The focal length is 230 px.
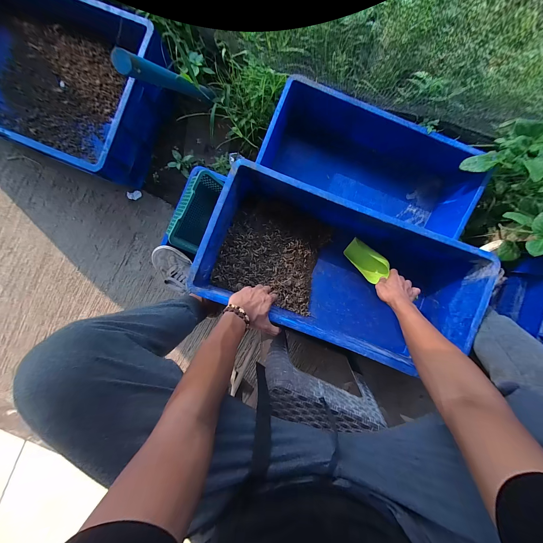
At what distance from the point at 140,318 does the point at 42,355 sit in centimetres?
14.0

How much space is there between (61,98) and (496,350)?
140.4 cm

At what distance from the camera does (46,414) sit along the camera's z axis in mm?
252

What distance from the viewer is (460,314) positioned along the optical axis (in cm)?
57.8

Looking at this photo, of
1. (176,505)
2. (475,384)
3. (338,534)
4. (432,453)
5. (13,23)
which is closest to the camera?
(176,505)

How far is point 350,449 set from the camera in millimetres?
359

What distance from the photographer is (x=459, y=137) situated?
2.320ft

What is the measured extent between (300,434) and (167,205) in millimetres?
903

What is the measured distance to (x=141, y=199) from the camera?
920 millimetres

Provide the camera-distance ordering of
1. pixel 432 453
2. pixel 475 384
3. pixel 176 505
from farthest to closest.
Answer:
pixel 432 453 → pixel 475 384 → pixel 176 505

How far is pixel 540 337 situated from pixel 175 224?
997 millimetres

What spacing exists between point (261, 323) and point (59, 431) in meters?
0.334

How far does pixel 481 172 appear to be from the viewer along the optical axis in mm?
680

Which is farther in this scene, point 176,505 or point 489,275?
point 489,275

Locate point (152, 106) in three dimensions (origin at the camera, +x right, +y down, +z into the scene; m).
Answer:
(-0.396, -0.550, 0.764)

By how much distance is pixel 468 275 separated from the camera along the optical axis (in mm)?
597

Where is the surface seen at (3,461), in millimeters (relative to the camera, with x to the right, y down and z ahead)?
(-1012, 718, 867)

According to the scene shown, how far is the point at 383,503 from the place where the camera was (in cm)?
32.6

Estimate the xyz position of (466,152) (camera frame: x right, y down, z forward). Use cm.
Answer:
(58.9, -35.8, 69.4)

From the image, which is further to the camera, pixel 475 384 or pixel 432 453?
pixel 432 453

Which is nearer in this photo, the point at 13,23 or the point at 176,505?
the point at 176,505

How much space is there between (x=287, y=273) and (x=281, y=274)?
2.0 cm

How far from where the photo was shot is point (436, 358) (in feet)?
1.199
